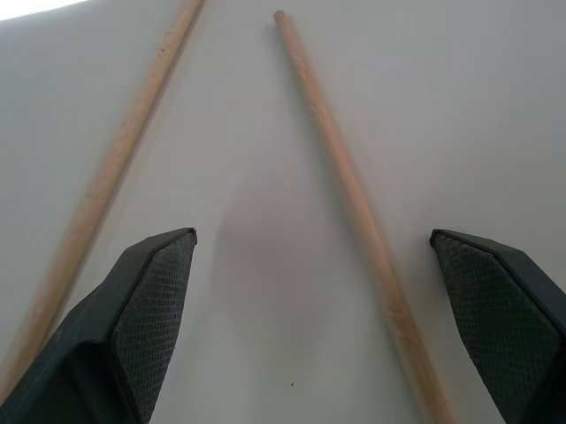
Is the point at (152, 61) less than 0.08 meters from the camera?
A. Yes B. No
B
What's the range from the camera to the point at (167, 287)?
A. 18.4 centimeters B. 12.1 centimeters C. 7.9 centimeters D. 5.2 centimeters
C
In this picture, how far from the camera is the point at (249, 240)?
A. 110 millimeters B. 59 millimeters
A
